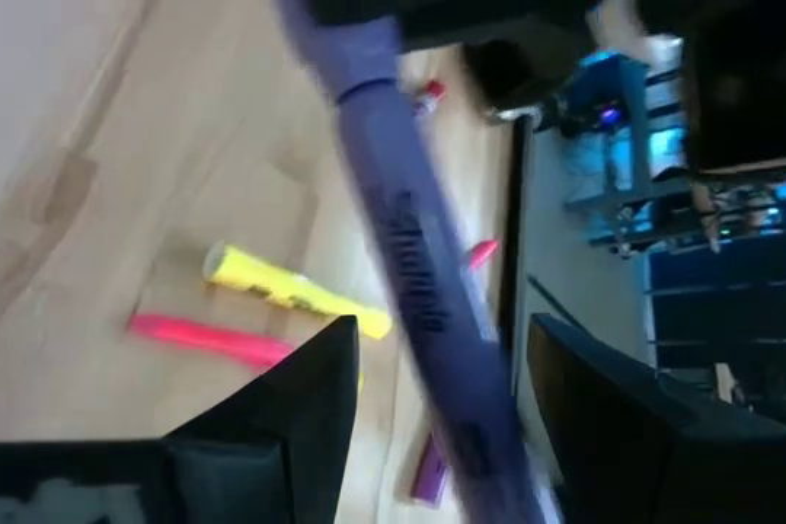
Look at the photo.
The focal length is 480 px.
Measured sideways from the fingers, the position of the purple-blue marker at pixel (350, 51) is 0.021 metres to the left.
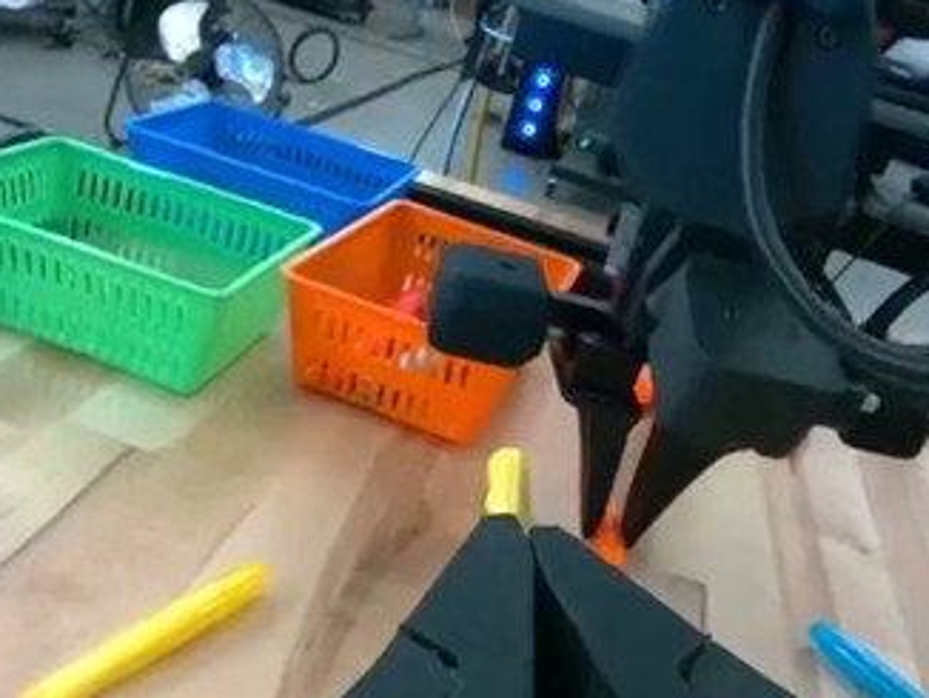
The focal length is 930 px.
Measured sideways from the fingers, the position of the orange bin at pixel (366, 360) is 0.049 metres to the left.
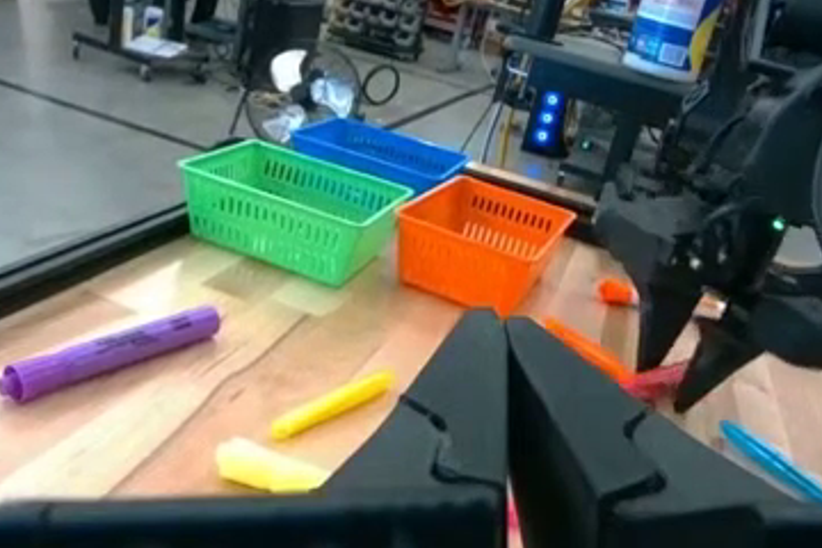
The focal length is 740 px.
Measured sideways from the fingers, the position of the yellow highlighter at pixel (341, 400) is 0.054 metres to the left.
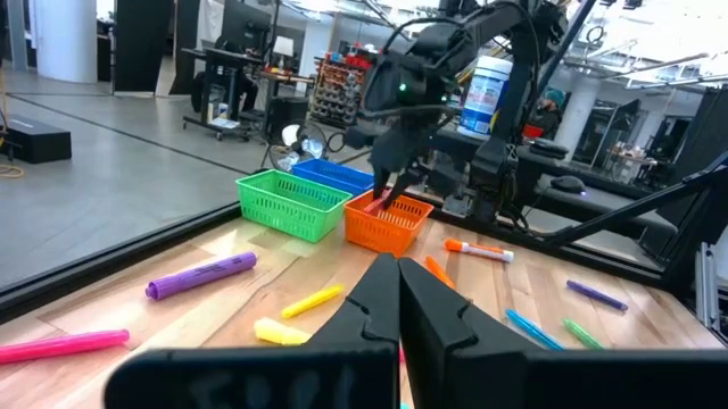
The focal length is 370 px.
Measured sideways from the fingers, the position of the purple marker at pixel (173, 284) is 0.164 metres to the left.
